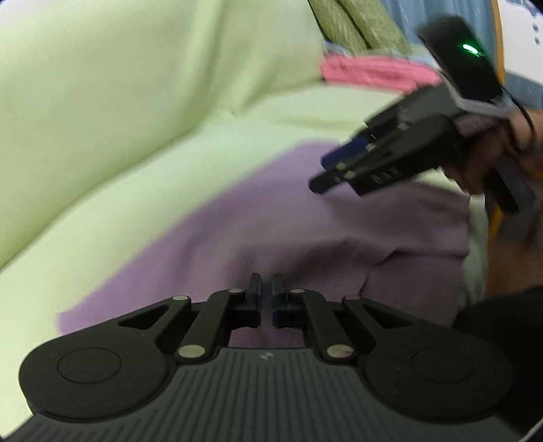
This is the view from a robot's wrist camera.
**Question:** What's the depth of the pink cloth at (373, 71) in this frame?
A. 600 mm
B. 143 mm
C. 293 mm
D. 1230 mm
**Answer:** A

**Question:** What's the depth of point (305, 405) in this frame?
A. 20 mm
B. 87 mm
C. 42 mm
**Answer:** C

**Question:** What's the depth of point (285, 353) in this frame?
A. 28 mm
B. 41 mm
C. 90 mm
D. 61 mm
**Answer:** D

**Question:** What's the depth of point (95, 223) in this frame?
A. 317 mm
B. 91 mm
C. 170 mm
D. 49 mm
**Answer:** A

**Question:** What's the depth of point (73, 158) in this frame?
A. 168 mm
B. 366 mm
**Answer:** B

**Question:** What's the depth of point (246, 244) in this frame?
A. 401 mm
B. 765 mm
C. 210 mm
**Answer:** C

